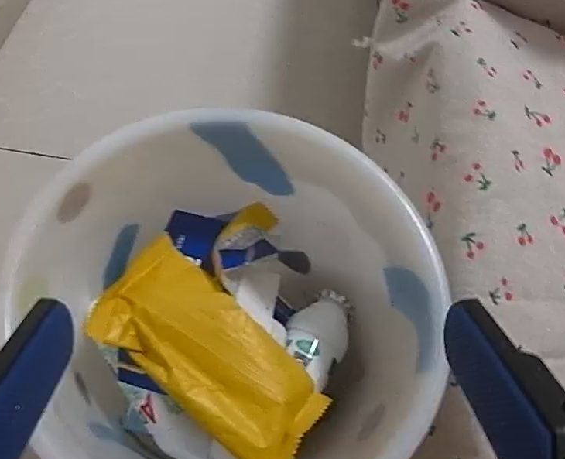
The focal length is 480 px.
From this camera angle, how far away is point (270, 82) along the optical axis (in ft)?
2.024

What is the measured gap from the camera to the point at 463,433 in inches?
6.57

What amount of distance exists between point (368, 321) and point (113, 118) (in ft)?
1.465

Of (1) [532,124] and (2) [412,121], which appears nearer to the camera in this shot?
(1) [532,124]

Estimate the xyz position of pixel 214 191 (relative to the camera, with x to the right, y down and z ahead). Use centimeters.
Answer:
(-3.7, -2.1, 26.1)

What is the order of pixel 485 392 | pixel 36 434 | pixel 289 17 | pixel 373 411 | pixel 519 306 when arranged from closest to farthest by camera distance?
pixel 485 392, pixel 36 434, pixel 519 306, pixel 373 411, pixel 289 17

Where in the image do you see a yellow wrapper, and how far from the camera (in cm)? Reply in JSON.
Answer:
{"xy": [198, 354], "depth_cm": 21.3}

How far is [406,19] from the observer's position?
28.5 cm

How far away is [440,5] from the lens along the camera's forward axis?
0.267 m

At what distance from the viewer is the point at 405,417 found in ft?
0.565

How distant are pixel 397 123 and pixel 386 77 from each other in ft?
0.108

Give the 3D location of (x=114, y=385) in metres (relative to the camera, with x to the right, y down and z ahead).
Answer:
(-0.098, 0.095, 0.261)

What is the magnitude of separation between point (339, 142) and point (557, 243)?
0.389 ft

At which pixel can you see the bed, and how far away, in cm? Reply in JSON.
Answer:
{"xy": [546, 231], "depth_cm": 20.5}

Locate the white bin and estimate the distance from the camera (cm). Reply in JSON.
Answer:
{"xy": [230, 332], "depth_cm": 21.9}

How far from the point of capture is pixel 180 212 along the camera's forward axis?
0.884ft

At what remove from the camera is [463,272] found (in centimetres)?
19.4

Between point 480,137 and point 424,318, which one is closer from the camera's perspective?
point 424,318

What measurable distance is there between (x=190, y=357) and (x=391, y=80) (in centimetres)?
20.9

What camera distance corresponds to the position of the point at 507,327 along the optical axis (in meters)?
0.183
